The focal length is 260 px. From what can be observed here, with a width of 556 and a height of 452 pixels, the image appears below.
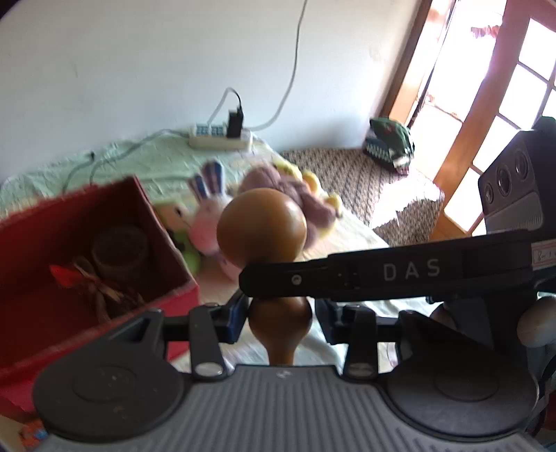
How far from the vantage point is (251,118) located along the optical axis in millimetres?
828

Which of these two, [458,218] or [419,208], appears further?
[458,218]

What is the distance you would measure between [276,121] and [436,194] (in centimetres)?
85.5

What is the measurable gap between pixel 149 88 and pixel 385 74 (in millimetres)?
1156

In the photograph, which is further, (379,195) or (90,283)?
(379,195)

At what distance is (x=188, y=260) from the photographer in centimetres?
31.9

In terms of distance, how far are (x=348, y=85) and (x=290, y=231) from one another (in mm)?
1142

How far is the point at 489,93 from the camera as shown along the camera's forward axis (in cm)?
96.8

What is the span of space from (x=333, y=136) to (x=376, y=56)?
0.476m

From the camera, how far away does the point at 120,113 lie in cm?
52.1

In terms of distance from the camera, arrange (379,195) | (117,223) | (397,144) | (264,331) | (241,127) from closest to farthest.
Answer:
(264,331) → (117,223) → (241,127) → (379,195) → (397,144)

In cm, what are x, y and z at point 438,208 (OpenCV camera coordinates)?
(76.1, -11.5, 114.4)

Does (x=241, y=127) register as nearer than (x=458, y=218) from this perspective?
Yes

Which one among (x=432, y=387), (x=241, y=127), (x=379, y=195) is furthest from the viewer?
(x=379, y=195)

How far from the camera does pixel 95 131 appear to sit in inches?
19.66

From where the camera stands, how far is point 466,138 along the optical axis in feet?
3.928

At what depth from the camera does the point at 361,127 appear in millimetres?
1305

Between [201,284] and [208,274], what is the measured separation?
0.021m

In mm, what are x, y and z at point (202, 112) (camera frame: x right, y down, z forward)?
(-256, -356, 694)

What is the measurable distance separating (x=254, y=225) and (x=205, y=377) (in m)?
0.067

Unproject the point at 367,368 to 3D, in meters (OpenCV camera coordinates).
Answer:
(0.021, 0.037, 0.060)

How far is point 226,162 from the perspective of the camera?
59.5 centimetres

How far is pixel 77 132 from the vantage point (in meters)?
0.460
